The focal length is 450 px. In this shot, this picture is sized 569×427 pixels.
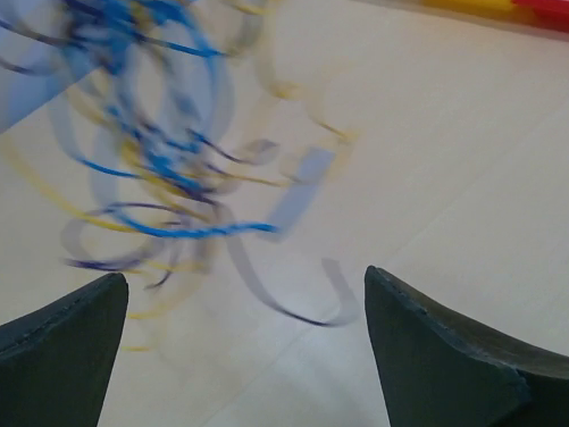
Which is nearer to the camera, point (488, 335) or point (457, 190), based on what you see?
point (488, 335)

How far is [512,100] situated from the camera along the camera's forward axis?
0.357m

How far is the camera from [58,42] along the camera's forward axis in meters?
0.605

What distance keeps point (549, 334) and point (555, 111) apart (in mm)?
176

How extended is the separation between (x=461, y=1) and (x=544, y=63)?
0.367 feet

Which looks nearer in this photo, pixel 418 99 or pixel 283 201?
pixel 283 201

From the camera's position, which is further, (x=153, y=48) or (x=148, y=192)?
(x=153, y=48)

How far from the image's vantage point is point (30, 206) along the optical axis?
0.454m

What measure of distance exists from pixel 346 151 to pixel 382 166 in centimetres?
3.5

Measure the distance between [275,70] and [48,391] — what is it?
0.429 meters

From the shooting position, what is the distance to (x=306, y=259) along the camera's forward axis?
0.319m

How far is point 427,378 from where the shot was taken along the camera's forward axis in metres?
0.095

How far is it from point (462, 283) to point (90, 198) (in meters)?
0.343

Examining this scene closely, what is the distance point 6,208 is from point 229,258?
0.949 feet

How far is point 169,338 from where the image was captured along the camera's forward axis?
30.9 centimetres

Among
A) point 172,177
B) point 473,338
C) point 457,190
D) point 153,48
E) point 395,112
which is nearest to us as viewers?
point 473,338

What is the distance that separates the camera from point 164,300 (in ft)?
1.085

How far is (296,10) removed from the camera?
0.539 meters

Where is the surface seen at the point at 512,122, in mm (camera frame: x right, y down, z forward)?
(170, -68, 343)

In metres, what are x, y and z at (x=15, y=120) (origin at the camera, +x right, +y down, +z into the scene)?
(-0.387, -0.133, 0.623)

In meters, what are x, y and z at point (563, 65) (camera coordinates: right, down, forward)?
(0.220, -0.117, 0.365)

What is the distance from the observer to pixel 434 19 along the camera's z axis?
0.449 m

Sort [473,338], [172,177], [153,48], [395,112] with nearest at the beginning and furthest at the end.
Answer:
[473,338], [395,112], [172,177], [153,48]
